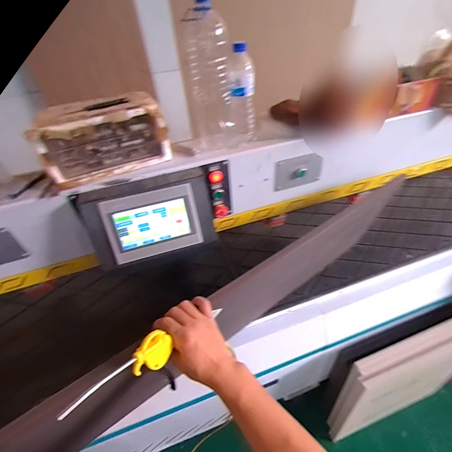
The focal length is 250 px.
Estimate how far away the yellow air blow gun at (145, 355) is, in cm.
32.5
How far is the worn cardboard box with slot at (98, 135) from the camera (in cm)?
57.2
